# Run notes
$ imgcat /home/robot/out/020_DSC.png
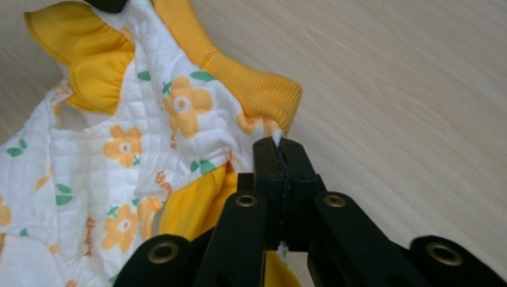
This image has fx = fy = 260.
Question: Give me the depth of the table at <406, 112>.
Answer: 20cm

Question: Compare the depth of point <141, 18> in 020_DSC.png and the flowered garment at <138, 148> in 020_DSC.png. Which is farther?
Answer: The flowered garment at <138, 148> in 020_DSC.png

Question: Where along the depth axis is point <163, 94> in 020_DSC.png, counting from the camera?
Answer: 11cm

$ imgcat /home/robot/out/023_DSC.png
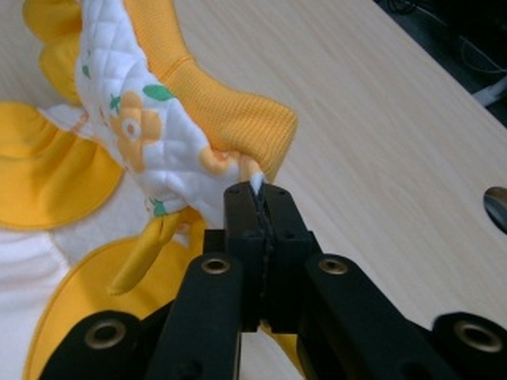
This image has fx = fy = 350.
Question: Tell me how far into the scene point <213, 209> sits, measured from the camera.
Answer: 10cm

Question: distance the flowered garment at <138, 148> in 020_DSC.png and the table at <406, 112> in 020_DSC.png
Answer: 20cm

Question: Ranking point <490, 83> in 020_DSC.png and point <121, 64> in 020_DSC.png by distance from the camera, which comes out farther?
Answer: Point <490, 83> in 020_DSC.png

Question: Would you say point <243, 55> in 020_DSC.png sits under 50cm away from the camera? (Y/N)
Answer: Y

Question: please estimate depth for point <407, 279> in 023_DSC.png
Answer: 25cm

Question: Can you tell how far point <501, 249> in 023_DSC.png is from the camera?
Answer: 29cm

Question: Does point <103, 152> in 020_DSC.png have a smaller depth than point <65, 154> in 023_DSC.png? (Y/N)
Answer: Y

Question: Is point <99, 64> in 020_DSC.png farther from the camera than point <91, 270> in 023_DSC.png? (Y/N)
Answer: N

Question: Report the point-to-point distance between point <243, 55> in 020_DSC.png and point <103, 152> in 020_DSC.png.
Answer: 13cm

